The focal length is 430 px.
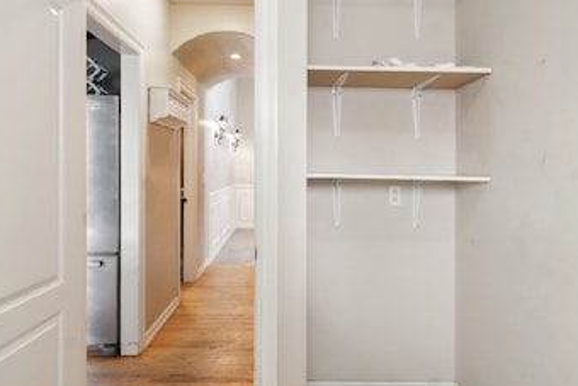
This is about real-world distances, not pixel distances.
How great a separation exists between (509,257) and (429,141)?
81cm

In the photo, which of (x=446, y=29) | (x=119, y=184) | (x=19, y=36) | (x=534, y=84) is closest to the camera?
(x=19, y=36)

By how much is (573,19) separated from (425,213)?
4.09ft

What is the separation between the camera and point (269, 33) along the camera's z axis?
5.70ft

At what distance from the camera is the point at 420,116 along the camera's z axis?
2426 millimetres

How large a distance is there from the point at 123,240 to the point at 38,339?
1.50m

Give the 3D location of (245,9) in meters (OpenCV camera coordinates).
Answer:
(-0.39, -1.65, 3.76)

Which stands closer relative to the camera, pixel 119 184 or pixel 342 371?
pixel 342 371

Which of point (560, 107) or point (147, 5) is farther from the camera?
point (147, 5)

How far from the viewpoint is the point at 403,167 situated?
2.45 metres

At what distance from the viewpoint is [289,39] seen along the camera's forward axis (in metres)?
1.76

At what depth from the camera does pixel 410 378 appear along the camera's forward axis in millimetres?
2489

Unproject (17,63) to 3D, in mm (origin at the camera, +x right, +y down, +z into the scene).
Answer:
(-850, -409, 1327)

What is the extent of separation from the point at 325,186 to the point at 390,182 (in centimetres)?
37

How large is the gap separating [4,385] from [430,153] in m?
2.16

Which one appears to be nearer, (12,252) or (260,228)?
(12,252)

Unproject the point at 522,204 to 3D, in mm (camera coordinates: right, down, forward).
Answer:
(968, 44, 1784)

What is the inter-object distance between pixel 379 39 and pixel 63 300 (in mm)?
2009

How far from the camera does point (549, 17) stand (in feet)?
5.18

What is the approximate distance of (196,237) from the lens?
16.7ft

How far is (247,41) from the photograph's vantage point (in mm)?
4041

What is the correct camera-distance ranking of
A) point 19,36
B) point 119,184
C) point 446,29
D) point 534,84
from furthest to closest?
1. point 119,184
2. point 446,29
3. point 534,84
4. point 19,36

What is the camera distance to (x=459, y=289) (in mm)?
2423
